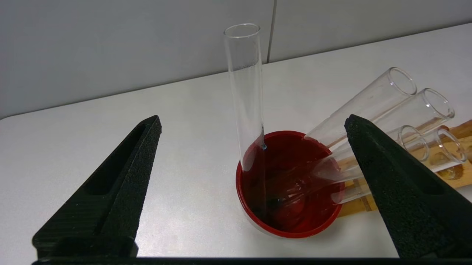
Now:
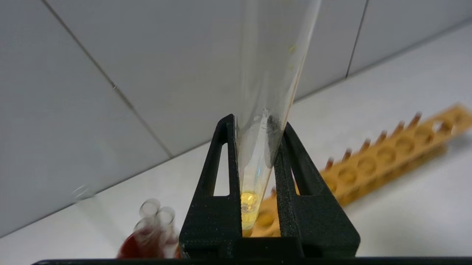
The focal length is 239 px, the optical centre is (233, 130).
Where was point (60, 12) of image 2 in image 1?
out of view
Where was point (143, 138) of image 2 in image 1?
[253, 12]
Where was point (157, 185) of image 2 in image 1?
[242, 90]
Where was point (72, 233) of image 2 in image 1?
[119, 128]
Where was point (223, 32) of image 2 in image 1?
out of view
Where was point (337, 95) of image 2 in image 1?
out of view
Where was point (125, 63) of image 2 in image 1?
out of view
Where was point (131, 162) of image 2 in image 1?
[216, 49]
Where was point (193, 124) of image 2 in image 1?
[320, 13]
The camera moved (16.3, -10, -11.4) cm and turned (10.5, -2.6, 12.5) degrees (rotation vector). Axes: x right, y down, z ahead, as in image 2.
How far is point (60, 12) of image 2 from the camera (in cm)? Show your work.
In image 1: out of view, so can't triangulate
Estimated depth ≈ 23.7 cm
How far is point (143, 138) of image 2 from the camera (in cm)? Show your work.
In image 1: (253, 12)
Lens distortion: small
With the camera's turn undone = (253, 12) rotated by (-10.5, 2.6, -12.5) degrees = (242, 59)
Parallax in x = 242 - 143 = 99 px
Pixels from centre = 242 - 233 = 9 px
Depth = (focal length × move right - pixels from centre × move ahead) / parallax = (239 × 16.3 - 9 × (-11.4)) / 99 = (3895.7 - (-102.6)) / 99 = 3998.3 / 99 = 40.4 cm
